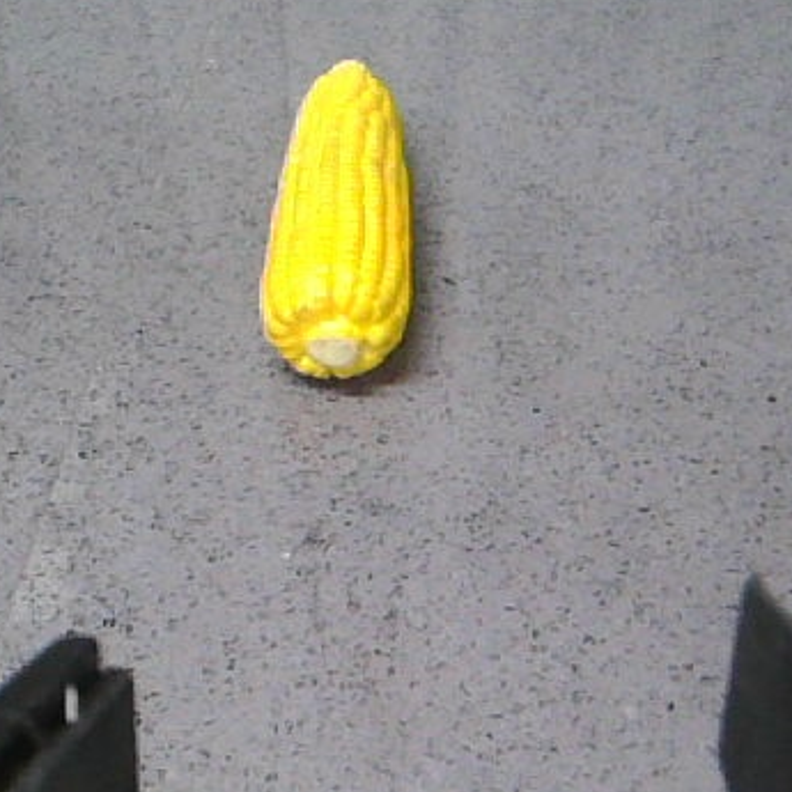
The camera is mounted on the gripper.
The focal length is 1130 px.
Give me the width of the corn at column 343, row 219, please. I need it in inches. Roughly 2.0in.
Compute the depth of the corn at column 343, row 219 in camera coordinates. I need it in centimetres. Roughly 39.0cm.
